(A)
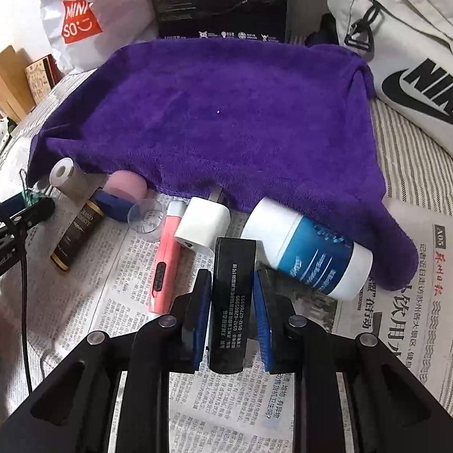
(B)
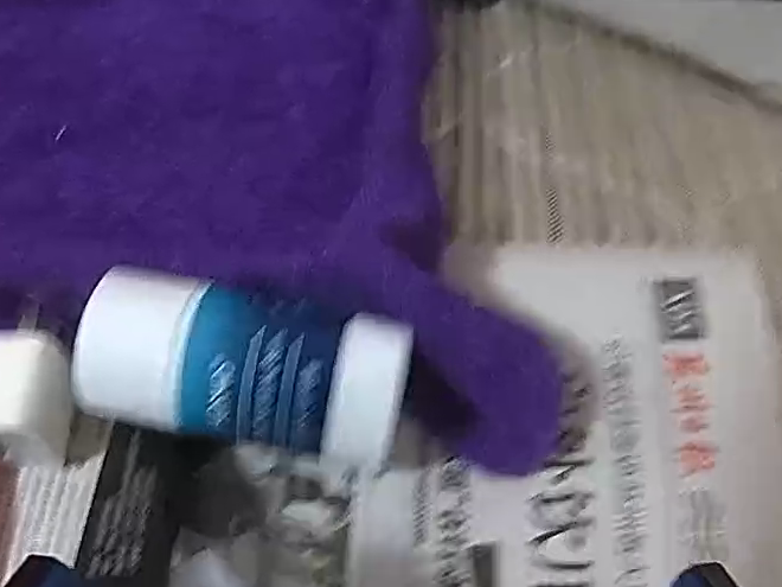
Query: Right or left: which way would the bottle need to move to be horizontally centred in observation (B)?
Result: right
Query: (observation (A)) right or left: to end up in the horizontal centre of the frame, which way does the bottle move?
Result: left
